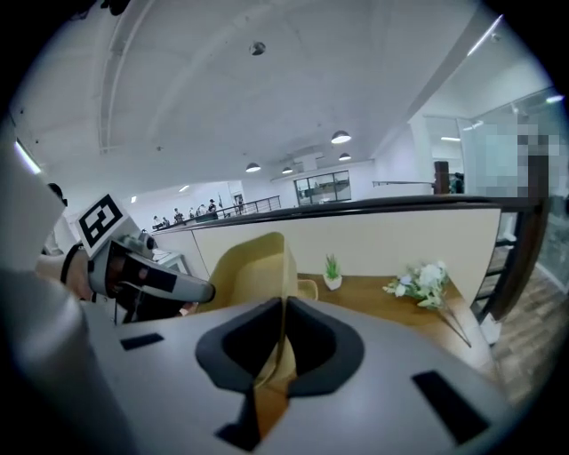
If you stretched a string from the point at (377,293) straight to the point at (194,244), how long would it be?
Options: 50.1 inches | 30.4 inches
50.1 inches
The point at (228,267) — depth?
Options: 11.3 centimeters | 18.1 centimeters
18.1 centimeters
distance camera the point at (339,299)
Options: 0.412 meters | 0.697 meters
0.412 meters
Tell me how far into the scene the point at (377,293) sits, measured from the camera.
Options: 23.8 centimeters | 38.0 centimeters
38.0 centimeters
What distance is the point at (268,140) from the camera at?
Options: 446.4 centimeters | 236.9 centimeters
446.4 centimeters
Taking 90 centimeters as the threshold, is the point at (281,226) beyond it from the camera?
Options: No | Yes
No
